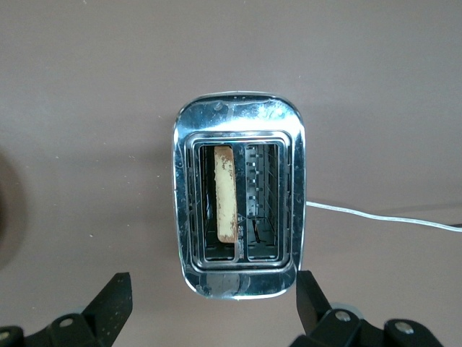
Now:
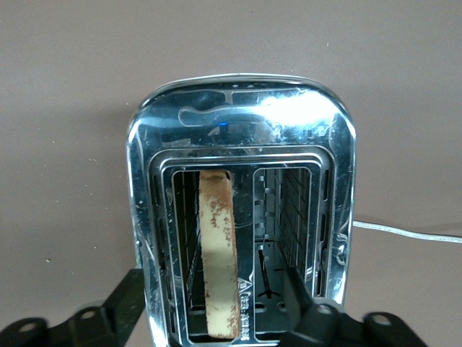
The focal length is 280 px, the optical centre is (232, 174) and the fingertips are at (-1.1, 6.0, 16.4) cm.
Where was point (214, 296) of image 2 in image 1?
[223, 207]
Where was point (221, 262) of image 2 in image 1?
[227, 187]
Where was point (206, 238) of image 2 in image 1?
[219, 175]
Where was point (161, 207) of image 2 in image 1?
[191, 168]
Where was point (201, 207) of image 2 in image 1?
[216, 160]
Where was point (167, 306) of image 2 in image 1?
[192, 236]
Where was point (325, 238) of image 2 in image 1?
[290, 189]
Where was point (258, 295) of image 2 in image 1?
[250, 241]
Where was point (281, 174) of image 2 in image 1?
[267, 162]
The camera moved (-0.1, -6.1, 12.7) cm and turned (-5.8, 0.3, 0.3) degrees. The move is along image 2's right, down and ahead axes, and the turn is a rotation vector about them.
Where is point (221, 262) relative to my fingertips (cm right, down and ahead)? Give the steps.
In image 1: (227, 187)
Lens distortion: small
With the camera's turn undone = (227, 187) rotated by (5.8, -0.3, -0.3) degrees = (226, 159)
Parallax in y = 159 - 262 = -103 px
Pixels from centre = 159 - 174 = -15 px
Depth = (focal length * move down - pixels from centre * move ahead) / parallax = (280 * (-6.1) - (-15) * 12.7) / (-103) = (-1708 - (-190.5)) / (-103) = -1517.5 / (-103) = 14.7 cm
Right of the camera = (x - centre x) * depth / focal length = (221 - 232) * 14.7 / 280 = -0.6 cm
Down from the camera = (y - centre y) * depth / focal length = (262 - 174) * 14.7 / 280 = 4.6 cm
From the fingertips = (right, down, depth) - fingertips = (-0.6, 4.6, 14.7) - (-1.1, 6.0, 16.4) = (0.5, -1.4, -1.7) cm
If I closed now, would that point be between the fingertips? maybe
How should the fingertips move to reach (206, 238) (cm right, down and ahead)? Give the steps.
In image 1: (219, 175)
Lens distortion: small
With the camera's turn undone = (219, 175) rotated by (5.8, -0.3, -0.3) degrees = (217, 147)
Parallax in y = 147 - 238 = -91 px
Pixels from centre = 147 - 174 = -27 px
Depth = (focal length * move down - pixels from centre * move ahead) / parallax = (280 * (-6.1) - (-27) * 12.7) / (-91) = (-1708 - (-342.9)) / (-91) = -1365.1 / (-91) = 15.0 cm
Right of the camera = (x - centre x) * depth / focal length = (206 - 232) * 15.0 / 280 = -1.4 cm
Down from the camera = (y - centre y) * depth / focal length = (238 - 174) * 15.0 / 280 = 3.4 cm
From the fingertips = (right, down, depth) - fingertips = (-1.4, 3.4, 15.0) - (-1.1, 6.0, 16.4) = (-0.3, -2.6, -1.4) cm
If I closed now, would that point be between the fingertips? no
